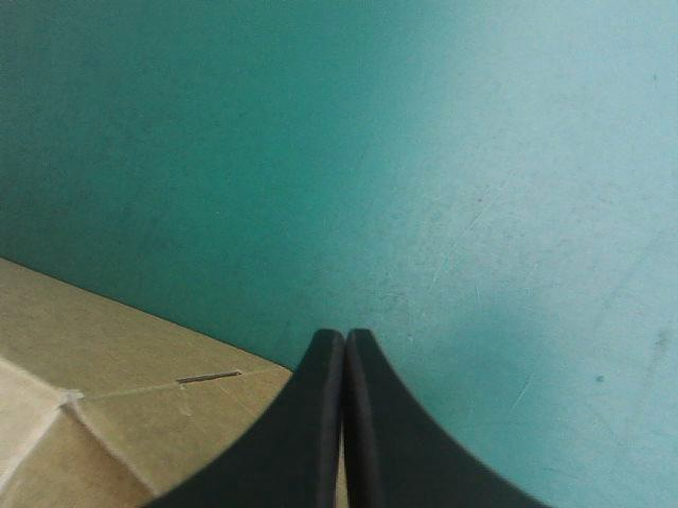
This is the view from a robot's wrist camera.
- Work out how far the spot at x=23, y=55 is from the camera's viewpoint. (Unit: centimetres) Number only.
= 42.5
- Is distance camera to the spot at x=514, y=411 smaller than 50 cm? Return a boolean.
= True
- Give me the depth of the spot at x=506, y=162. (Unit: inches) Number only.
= 12.3
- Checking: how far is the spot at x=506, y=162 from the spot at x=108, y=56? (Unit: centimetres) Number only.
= 30.4
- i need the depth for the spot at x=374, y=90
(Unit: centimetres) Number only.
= 34.2
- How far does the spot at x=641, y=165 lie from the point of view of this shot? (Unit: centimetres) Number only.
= 29.4
